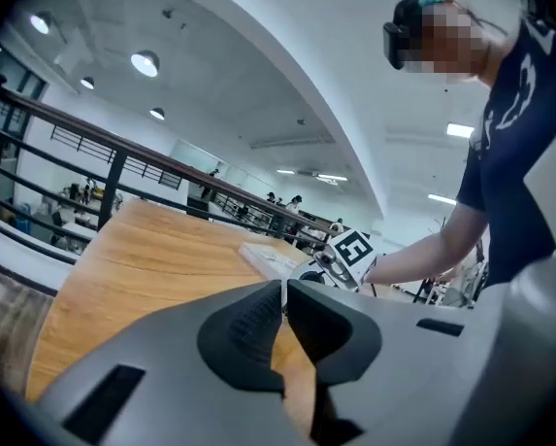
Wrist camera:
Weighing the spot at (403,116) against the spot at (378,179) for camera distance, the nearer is the spot at (403,116).
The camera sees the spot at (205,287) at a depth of 0.3 metres.
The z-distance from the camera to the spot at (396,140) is 2.4 metres.
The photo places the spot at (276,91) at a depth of 2.5 metres.
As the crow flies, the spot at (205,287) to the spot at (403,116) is 3.6 metres.
